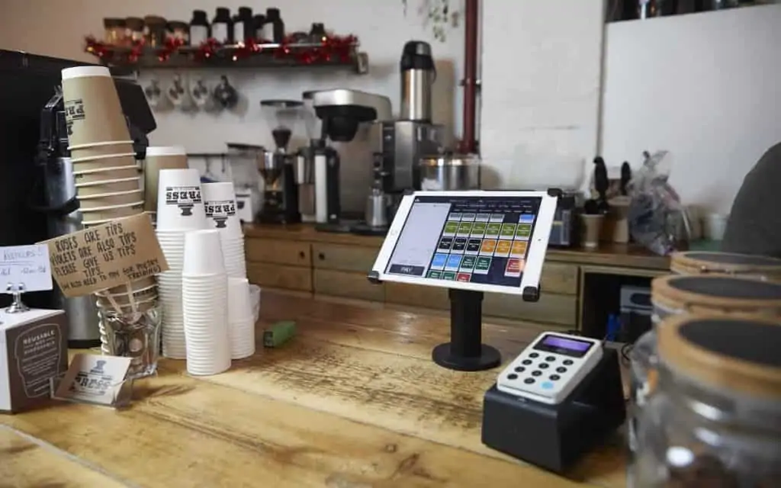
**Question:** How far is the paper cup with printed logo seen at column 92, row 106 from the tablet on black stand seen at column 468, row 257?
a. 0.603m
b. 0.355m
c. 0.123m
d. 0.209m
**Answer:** a

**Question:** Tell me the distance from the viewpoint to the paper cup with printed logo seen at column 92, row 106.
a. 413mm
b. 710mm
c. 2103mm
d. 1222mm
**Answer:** d

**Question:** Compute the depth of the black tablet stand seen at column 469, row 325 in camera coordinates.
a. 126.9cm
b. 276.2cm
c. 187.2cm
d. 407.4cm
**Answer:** a

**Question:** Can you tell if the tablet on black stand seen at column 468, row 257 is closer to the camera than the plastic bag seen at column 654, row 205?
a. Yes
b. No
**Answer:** a

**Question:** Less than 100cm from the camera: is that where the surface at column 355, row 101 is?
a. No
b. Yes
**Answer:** a

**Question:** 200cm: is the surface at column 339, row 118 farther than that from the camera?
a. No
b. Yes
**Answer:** b

